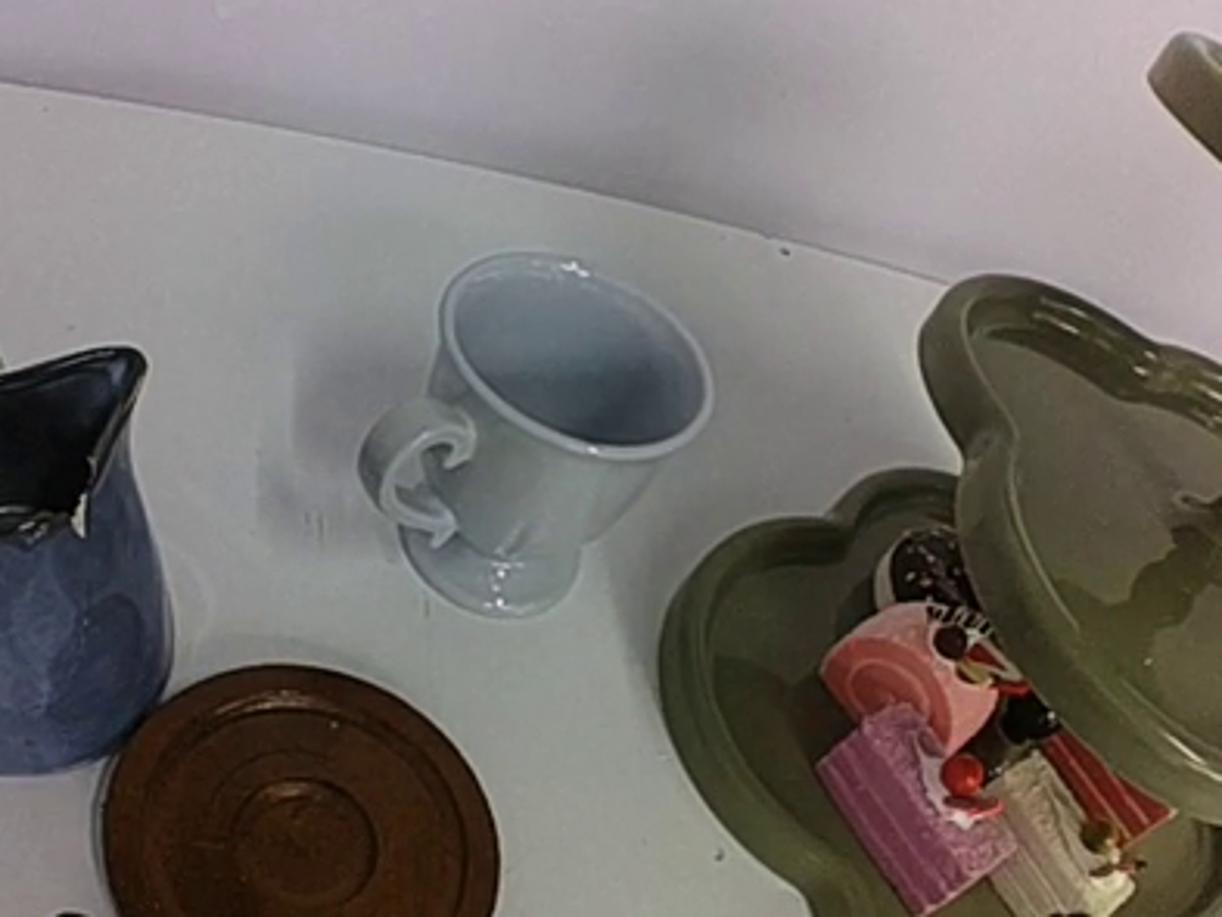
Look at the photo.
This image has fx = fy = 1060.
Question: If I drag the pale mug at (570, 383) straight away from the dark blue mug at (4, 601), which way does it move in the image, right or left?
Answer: right

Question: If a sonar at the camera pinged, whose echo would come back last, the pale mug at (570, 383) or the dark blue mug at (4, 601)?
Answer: the pale mug

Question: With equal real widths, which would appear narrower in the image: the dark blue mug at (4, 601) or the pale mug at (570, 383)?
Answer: the pale mug

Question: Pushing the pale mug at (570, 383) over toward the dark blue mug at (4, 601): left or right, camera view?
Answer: left

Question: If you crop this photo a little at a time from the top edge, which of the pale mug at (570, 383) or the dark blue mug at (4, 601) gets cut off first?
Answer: the pale mug

